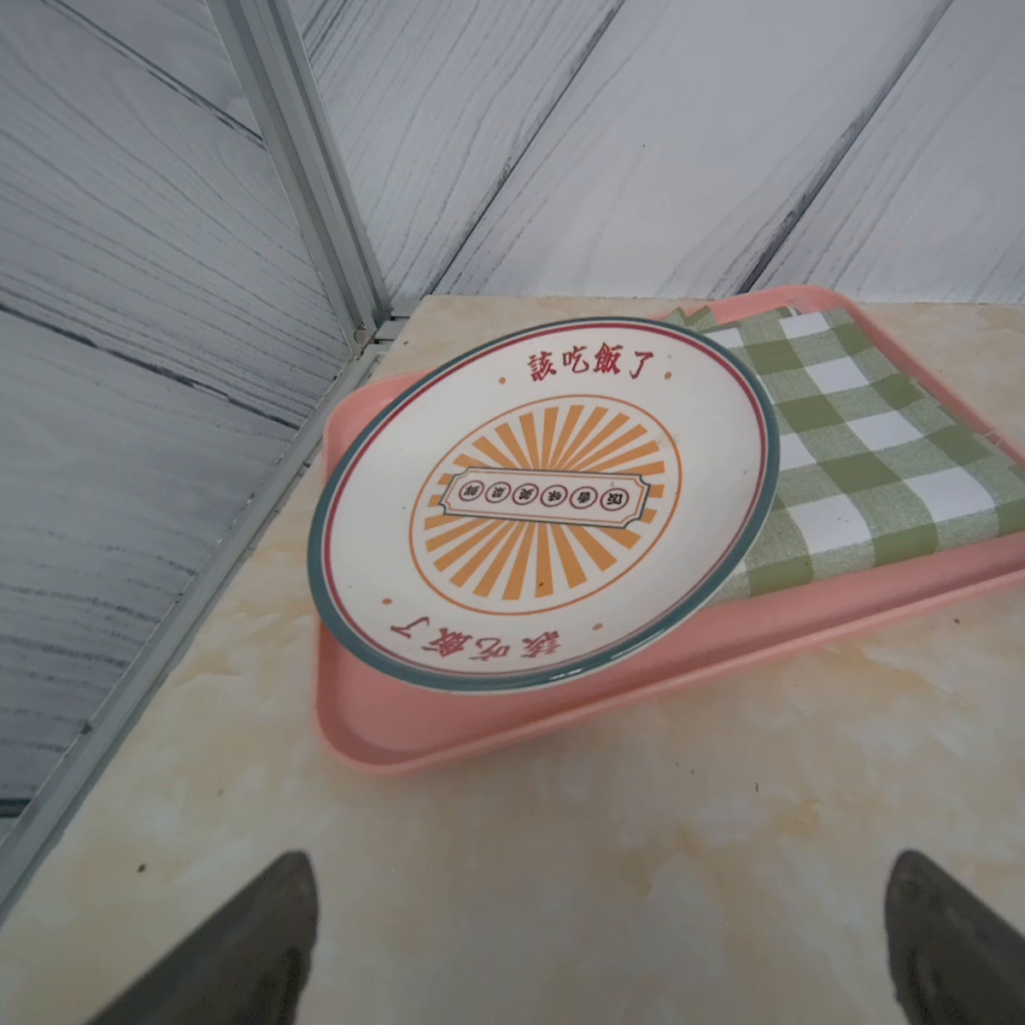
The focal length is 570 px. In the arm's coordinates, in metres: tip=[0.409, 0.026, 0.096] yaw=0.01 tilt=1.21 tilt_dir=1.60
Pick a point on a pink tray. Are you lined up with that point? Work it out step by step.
Pink tray: at (395, 728)
Spot straight below the gripper: (599, 959)
Error right in the image ≈ -0.070 m
Error up in the image ≈ 0.063 m
Image right, in the arm's axes = (cos(yaw), sin(yaw)) = (cos(0.01), sin(0.01)) = (1.000, 0.010)
Image up, in the arm's axes = (-sin(yaw), cos(yaw)) = (-0.010, 1.000)
Move = error right * image right + error up * image up = -0.070 * (1.000, 0.010) + 0.063 * (-0.010, 1.000) = (-0.071, 0.062) m
Goal = tip + move = (0.409, 0.026) + (-0.071, 0.062) = (0.338, 0.088) m
Length of the move = sqrt((-0.071)^2 + 0.062^2) = 0.094 m
Lined up (within 0.02 m)? 0.094 >= 0.02, so no
